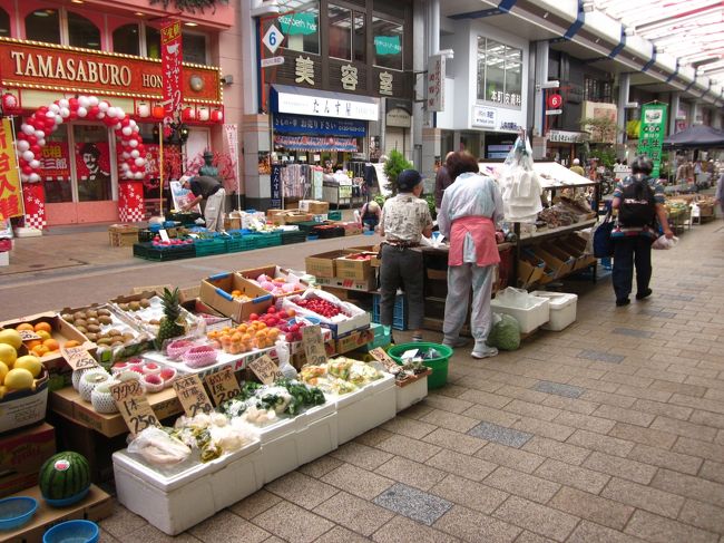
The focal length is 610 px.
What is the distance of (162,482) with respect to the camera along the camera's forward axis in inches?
119

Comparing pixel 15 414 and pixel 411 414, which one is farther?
pixel 411 414

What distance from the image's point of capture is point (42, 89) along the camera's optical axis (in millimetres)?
13453

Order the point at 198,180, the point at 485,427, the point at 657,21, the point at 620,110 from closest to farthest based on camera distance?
the point at 485,427
the point at 198,180
the point at 657,21
the point at 620,110

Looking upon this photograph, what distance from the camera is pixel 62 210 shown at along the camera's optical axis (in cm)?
1480

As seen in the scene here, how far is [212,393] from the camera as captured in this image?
3.95 meters

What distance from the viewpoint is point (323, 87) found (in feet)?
65.8

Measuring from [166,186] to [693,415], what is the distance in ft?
48.1

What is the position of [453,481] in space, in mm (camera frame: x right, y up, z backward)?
(540, -1230, -3562)

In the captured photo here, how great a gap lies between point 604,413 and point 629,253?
3919 millimetres

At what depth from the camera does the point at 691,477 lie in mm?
3559

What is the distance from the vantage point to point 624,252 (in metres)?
7.82

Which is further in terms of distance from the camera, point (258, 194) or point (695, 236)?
point (258, 194)

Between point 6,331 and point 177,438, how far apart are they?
4.73 ft

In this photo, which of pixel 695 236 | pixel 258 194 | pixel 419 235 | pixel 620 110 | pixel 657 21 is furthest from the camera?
pixel 620 110

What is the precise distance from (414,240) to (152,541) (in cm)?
363

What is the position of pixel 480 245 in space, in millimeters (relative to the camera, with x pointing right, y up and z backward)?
(1068, 231, -5461)

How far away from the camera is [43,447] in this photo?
3475 millimetres

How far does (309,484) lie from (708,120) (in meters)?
73.5

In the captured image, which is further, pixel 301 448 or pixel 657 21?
pixel 657 21

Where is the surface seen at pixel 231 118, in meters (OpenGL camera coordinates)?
(-3.82, 4.45, -17.70)

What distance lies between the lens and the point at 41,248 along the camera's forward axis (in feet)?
40.8

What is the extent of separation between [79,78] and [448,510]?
46.3 ft
